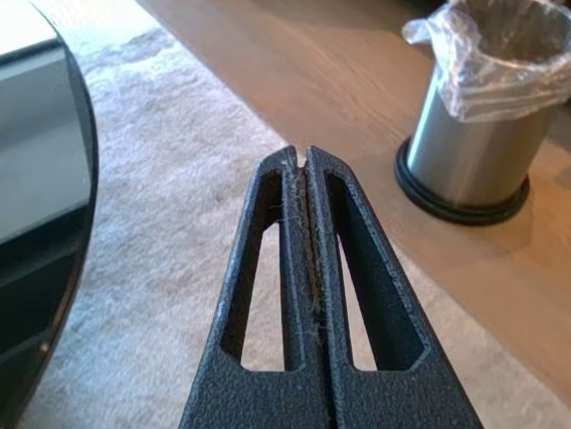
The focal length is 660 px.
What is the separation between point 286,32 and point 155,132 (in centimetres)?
44.1

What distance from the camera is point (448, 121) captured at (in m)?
1.026

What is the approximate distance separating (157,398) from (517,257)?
60.3 centimetres

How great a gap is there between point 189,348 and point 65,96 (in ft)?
1.512

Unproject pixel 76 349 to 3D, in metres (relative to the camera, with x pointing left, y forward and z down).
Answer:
(0.290, 0.896, 0.189)

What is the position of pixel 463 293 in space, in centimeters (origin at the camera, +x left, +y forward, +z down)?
(-26.7, 101.5, 12.1)

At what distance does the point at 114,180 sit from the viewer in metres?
1.113

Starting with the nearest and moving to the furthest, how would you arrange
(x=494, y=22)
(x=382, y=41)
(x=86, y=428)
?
(x=86, y=428) → (x=494, y=22) → (x=382, y=41)

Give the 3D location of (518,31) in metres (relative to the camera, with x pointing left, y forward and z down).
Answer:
(-0.358, 1.038, -0.282)

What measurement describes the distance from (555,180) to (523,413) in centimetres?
47.3

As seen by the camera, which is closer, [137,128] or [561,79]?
[561,79]

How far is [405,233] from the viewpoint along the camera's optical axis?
108.8 cm

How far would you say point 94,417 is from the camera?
83.4cm

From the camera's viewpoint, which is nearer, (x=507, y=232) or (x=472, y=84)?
(x=472, y=84)

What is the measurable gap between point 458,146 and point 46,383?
2.276ft

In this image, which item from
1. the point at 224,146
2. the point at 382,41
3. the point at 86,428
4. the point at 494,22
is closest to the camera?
the point at 86,428

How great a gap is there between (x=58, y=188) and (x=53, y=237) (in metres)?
0.048

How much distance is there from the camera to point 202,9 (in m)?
1.515

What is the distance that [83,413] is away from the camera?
83.7 cm

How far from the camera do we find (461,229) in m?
1.105

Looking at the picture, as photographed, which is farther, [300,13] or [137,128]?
[300,13]

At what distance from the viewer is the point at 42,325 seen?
15.65 inches

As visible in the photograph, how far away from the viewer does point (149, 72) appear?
52.30 inches
